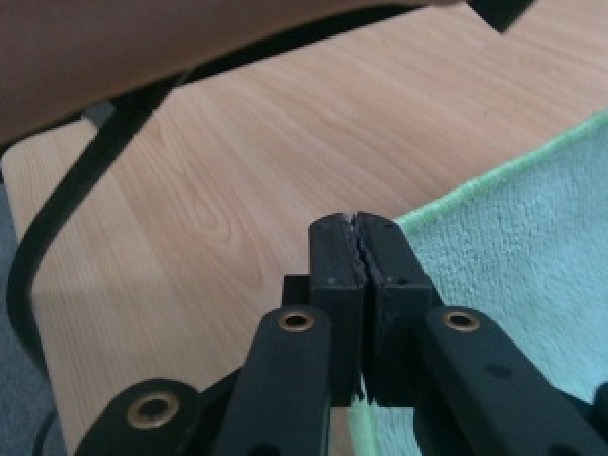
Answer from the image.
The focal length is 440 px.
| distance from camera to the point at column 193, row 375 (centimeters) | 18.9 |
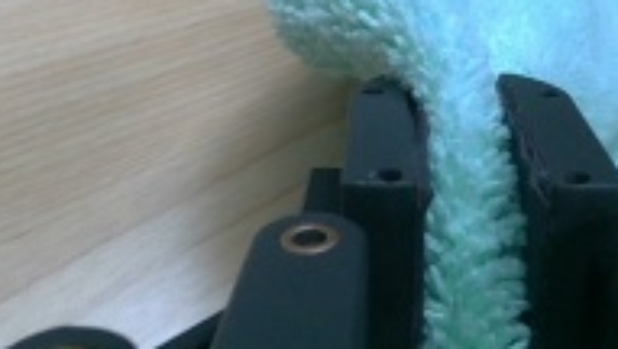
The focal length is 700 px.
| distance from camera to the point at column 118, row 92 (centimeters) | 17.8 |
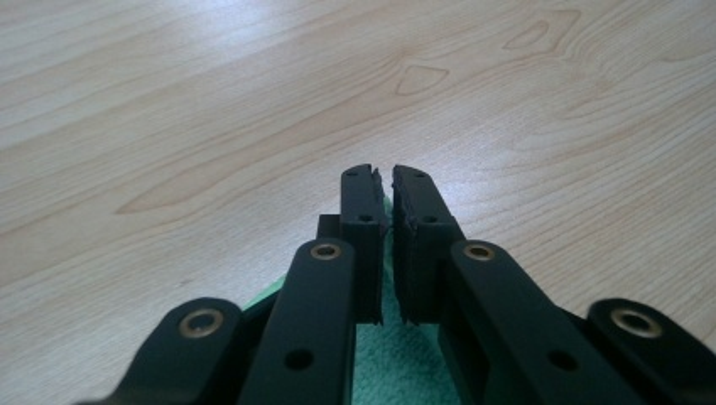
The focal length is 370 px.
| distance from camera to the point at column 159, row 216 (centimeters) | 13.7 |
